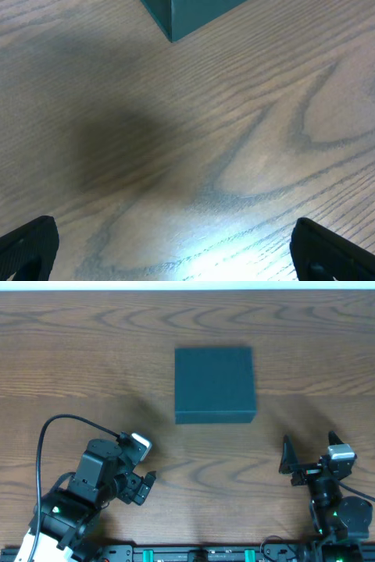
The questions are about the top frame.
At what distance from the camera does the container near column 190, row 14 appear? No need to be exact.
22 centimeters

What distance separates point column 213, row 232 from the container near column 190, row 14? No need to be exact.
19 centimeters

camera distance: point column 209, row 38 less than point column 213, row 232?
no

Estimate the distance between the camera and point column 315, row 147. No need to be exact.
23 centimeters

Say the depth of point column 93, row 226. No need to be exact.
21 centimeters

